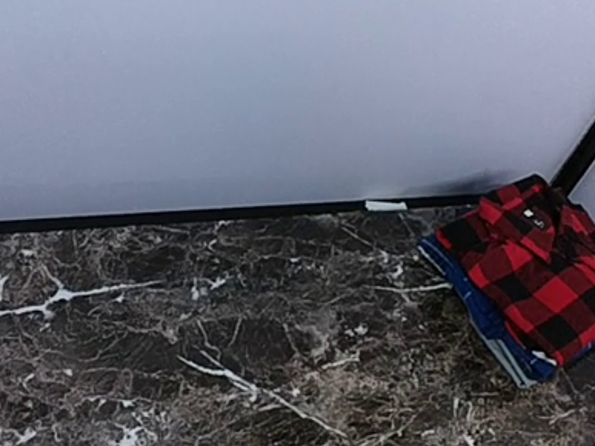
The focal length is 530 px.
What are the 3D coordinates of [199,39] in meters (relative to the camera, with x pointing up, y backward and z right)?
(0.171, -0.470, -0.094)

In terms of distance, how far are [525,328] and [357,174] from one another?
11.49 inches

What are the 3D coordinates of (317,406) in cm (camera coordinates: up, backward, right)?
(-17.2, -47.6, 1.7)

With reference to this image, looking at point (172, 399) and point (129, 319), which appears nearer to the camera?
point (172, 399)

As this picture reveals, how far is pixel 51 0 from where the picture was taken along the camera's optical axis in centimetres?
39.2

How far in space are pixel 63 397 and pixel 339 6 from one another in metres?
0.45

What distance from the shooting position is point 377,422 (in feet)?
1.57

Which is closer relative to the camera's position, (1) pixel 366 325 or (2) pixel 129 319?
(2) pixel 129 319

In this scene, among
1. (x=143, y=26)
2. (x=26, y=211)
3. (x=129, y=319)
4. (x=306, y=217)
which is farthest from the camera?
(x=306, y=217)

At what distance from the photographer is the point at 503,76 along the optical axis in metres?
0.63

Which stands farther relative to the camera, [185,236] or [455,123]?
[455,123]

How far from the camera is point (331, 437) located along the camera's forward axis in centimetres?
45.6

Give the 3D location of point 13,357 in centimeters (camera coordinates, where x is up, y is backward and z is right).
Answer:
(-12.2, -42.4, -26.0)

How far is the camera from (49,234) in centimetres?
53.1

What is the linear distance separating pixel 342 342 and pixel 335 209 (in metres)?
0.20

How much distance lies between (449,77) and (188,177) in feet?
1.10

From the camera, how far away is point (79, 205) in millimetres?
568

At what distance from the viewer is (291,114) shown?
57.6cm

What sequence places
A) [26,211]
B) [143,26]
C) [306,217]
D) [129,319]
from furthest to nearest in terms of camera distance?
[306,217], [26,211], [129,319], [143,26]

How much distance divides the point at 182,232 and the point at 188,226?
0.041 feet

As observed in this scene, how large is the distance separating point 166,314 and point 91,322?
0.247 feet

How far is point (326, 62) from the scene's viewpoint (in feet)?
1.76

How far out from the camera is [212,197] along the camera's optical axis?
2.071 feet
